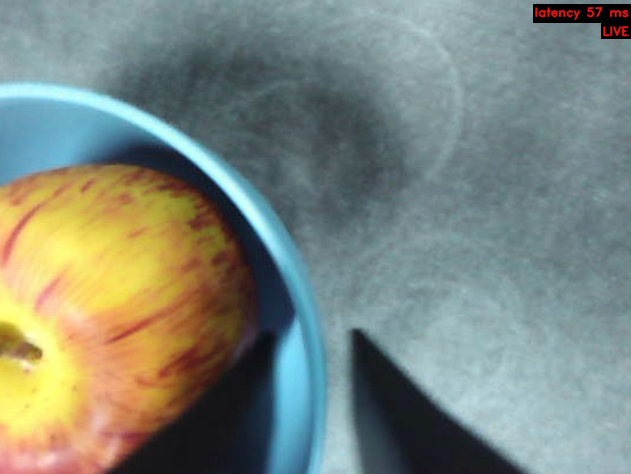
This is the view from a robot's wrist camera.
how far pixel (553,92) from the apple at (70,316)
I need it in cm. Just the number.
12.1
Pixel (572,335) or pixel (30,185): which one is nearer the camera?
pixel (30,185)
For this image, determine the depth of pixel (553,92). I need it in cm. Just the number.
13.2
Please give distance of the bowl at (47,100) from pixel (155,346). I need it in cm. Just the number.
5.0
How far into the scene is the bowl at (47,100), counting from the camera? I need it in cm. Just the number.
9.8
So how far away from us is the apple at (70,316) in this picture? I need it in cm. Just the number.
9.3
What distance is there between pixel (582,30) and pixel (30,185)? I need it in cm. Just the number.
13.0
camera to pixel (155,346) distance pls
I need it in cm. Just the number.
9.6
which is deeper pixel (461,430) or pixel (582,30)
pixel (582,30)
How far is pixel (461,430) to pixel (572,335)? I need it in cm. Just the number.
7.6
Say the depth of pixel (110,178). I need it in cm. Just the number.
10.7
